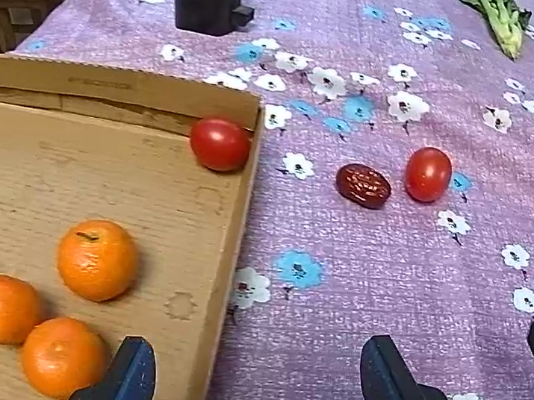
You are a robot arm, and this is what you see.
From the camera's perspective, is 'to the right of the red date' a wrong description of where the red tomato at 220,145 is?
yes
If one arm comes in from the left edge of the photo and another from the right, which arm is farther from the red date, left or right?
left
